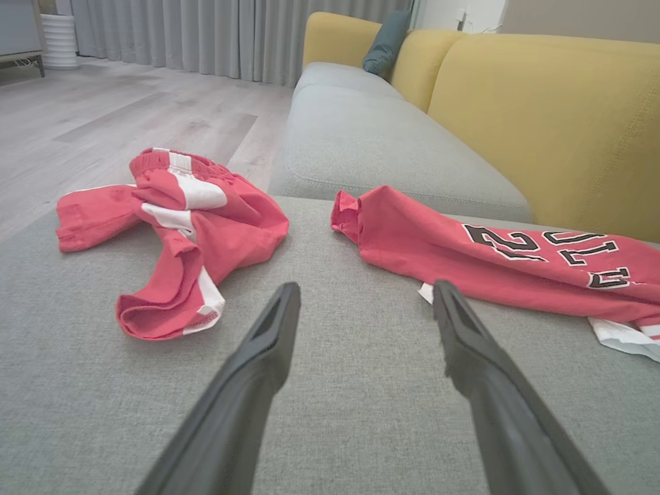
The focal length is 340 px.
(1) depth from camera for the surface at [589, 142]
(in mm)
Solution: approx. 611 millimetres
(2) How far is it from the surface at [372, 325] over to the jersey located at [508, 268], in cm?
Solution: approx. 14.3 centimetres
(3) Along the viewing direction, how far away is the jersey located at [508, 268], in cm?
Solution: approx. 29.6 centimetres
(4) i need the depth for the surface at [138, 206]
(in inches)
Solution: approx. 10.6 inches
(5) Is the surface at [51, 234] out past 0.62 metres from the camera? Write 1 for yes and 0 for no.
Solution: 0
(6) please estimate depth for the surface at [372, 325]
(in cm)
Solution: approx. 26.0 centimetres
